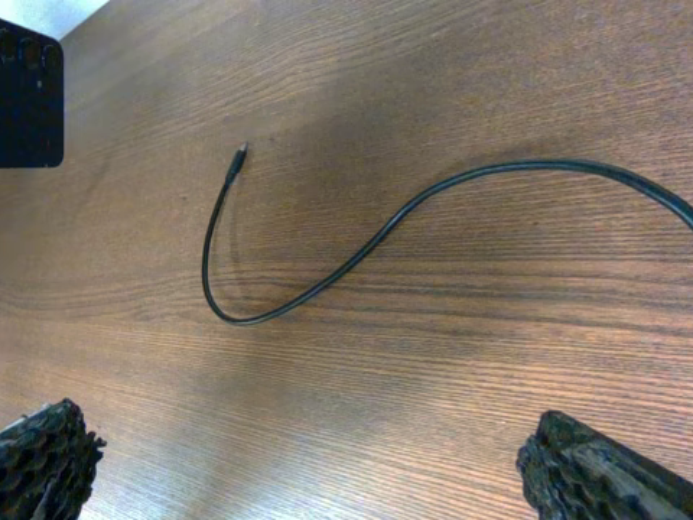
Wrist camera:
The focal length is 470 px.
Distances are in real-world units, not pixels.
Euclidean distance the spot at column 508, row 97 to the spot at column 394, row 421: 17.7 cm.
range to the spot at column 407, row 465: 23.4 cm.
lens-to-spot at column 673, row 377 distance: 18.4 cm.
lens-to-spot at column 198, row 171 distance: 39.5 cm.
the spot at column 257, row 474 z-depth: 28.5 cm.
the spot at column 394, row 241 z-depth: 26.7 cm.
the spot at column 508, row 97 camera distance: 24.7 cm.
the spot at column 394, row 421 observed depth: 24.3 cm.
